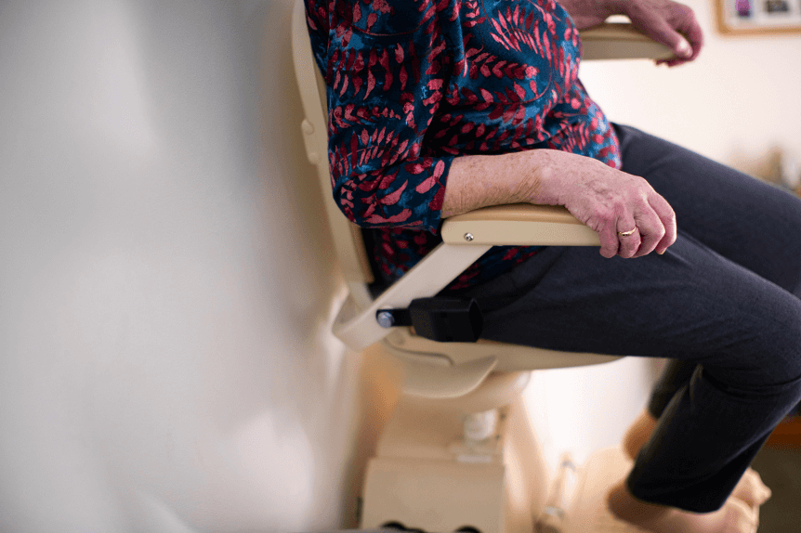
For this photo, is the dark grey trousers or the stairlift base seen at (464, 480) closer to the camera?
Answer:
The dark grey trousers is closest.
